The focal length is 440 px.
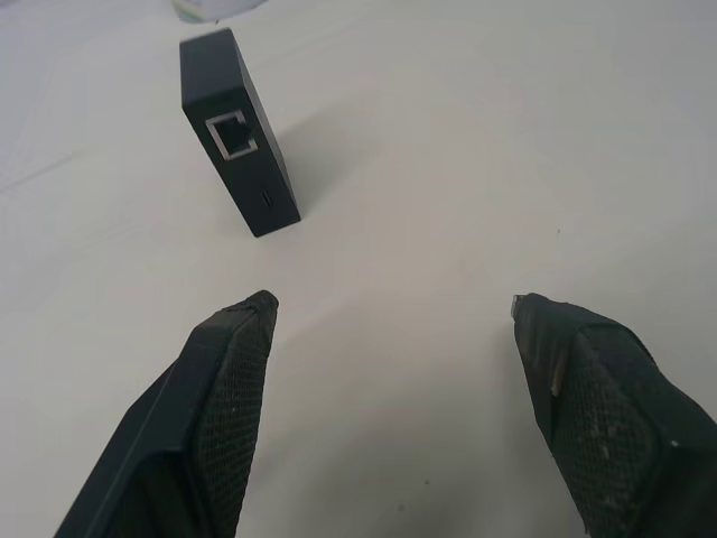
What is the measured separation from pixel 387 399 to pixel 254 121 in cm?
9.5

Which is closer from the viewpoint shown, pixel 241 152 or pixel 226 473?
pixel 226 473

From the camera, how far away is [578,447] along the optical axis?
71mm

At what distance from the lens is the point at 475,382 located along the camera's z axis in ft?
0.354

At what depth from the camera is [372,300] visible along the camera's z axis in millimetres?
137

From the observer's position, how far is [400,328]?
12.6 centimetres

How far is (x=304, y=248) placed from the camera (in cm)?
16.2

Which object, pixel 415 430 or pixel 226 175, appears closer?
pixel 415 430

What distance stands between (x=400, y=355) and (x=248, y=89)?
9.6 centimetres

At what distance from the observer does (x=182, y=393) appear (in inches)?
2.48

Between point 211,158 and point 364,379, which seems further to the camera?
point 211,158

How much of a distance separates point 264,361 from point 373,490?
3.7 cm

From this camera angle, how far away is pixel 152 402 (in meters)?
0.063

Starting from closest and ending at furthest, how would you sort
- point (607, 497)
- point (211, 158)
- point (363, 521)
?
1. point (607, 497)
2. point (363, 521)
3. point (211, 158)

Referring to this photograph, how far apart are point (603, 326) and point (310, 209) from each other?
0.122 m

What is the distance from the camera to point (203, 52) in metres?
0.154

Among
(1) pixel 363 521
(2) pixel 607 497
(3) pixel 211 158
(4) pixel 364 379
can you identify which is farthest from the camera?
(3) pixel 211 158

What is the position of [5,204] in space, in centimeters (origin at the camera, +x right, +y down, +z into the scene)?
(-18.9, -3.6, 23.3)

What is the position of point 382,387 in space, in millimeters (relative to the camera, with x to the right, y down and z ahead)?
(6, 30, 113)

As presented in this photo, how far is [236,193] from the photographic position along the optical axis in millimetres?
156

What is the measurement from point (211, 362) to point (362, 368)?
5.7 centimetres

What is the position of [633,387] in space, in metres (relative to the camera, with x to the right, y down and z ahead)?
(0.039, 0.016, 0.062)

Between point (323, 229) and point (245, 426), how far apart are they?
3.90 inches
